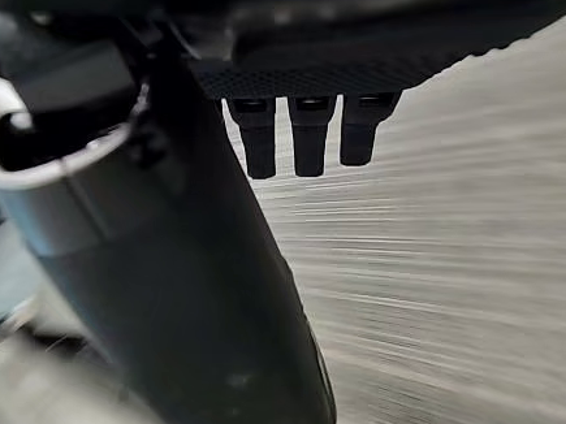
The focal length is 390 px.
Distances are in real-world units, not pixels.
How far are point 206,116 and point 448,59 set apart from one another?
40 millimetres

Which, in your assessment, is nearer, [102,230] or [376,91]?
[102,230]

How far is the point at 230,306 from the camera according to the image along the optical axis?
0.063 meters

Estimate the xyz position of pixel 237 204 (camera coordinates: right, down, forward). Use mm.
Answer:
(-7, -1, 62)

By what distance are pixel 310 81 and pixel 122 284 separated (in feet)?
0.163

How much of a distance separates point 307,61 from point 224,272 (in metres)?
0.037

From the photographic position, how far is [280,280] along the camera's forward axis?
7.4 cm

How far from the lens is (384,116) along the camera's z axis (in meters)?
0.124

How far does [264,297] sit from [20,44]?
50 millimetres

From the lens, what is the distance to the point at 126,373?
2.54 inches

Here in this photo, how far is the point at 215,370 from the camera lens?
67mm

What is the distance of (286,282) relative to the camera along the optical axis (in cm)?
7.9

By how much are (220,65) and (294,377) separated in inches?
2.36

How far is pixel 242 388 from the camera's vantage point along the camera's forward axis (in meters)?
0.071

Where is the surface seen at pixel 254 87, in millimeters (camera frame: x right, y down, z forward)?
(-6, -25, 79)

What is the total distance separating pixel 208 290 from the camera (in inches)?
2.38

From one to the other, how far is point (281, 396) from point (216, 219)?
4.0 centimetres

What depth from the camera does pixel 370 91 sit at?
0.083 m

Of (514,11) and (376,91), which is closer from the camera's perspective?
(514,11)

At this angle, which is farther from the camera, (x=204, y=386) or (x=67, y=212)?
(x=204, y=386)

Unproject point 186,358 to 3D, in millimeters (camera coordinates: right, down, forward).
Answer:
(-16, 24, 65)
